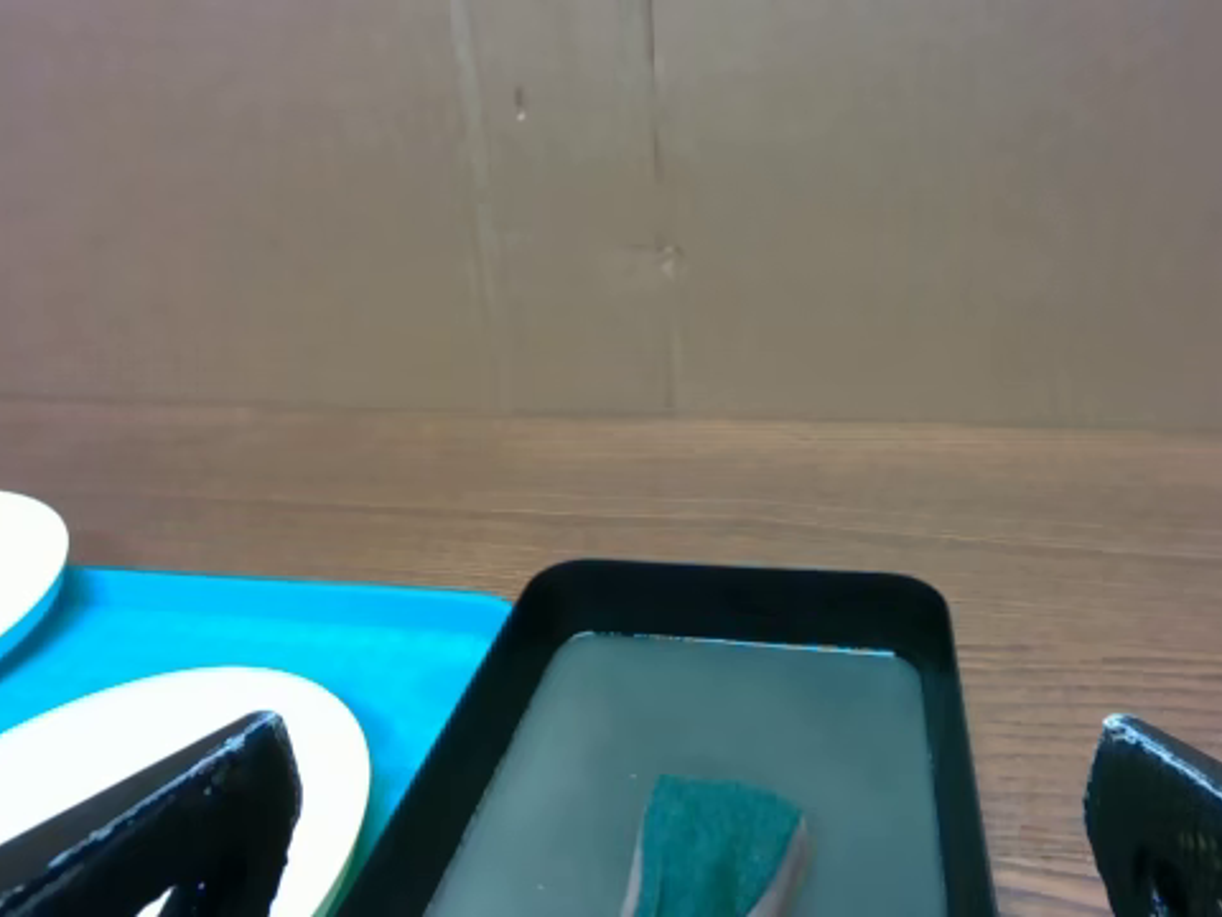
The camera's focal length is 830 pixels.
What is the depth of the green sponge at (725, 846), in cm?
26.7
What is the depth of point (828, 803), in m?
0.30
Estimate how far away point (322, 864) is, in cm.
28.6
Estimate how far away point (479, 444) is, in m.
0.63
